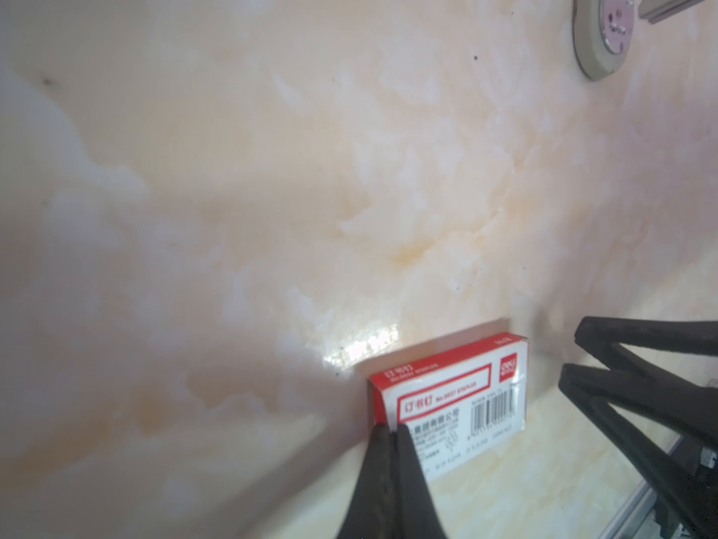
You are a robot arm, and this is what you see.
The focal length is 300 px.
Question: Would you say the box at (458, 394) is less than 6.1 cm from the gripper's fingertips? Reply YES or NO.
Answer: YES.

